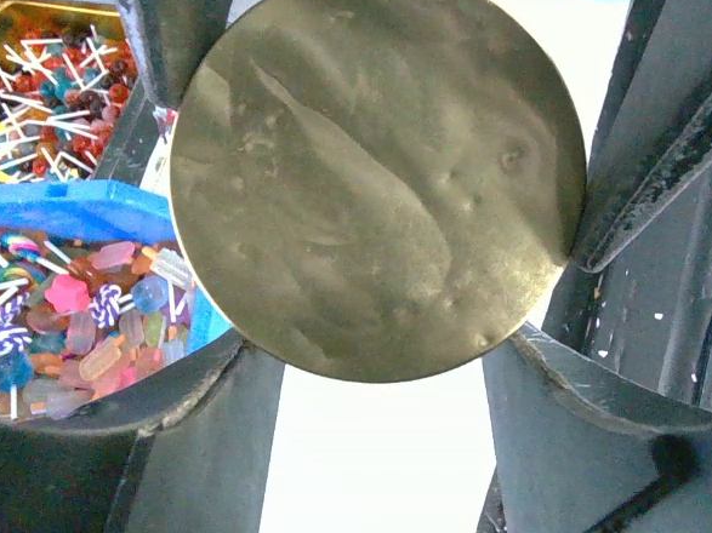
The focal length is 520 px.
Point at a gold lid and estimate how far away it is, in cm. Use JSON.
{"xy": [377, 176], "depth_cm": 9.9}
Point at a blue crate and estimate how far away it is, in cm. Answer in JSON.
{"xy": [96, 211], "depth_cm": 27.3}
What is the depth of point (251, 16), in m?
0.100
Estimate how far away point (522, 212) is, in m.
0.098
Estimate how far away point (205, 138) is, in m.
0.098
